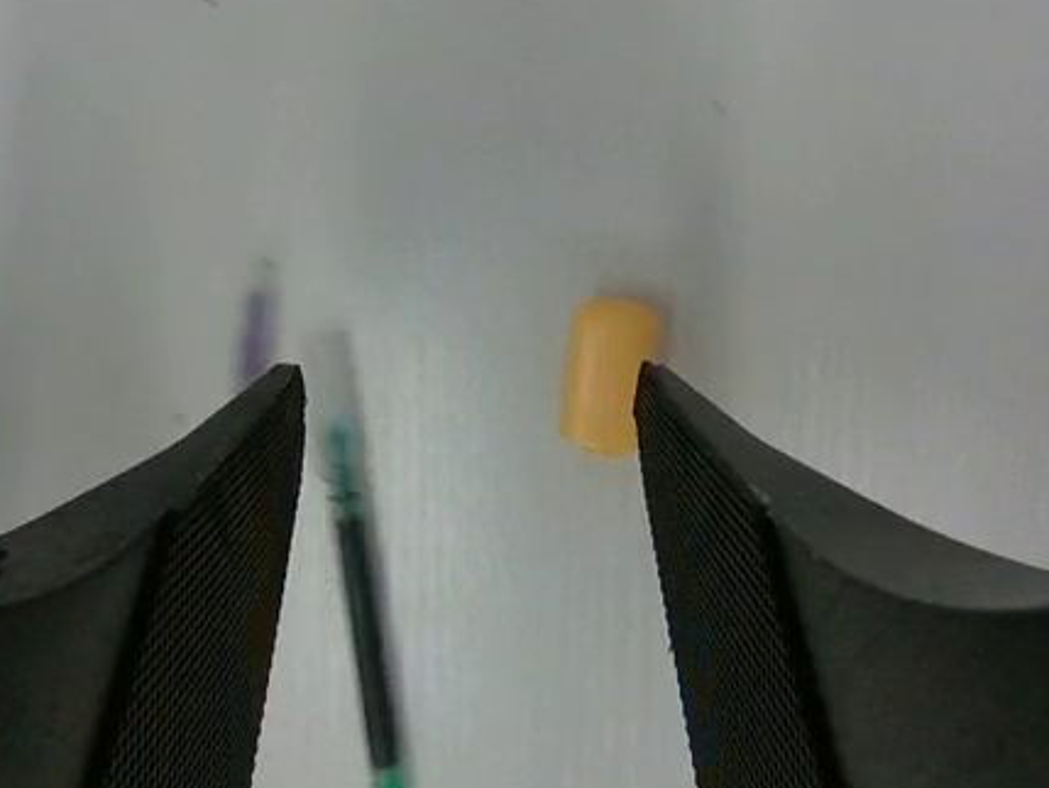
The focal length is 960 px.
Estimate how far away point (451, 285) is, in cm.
28.8
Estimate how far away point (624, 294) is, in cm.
27.6
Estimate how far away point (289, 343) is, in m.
0.30
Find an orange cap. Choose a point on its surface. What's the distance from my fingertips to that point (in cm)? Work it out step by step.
Where the fingertips would meet: at (464, 393), depth ≈ 14.9 cm
Orange cap: at (614, 331), depth ≈ 26.1 cm
Ahead = object depth - fingertip depth = 26.1 - 14.9 = 11.2 cm
Right of the fingertips ≈ 3.9 cm
Down from the fingertips ≈ -0.1 cm
Distance = sqrt(ahead^2 + right^2 + down^2) = sqrt(11.2^2 + 3.9^2 + (-0.1)^2) = 11.9 cm
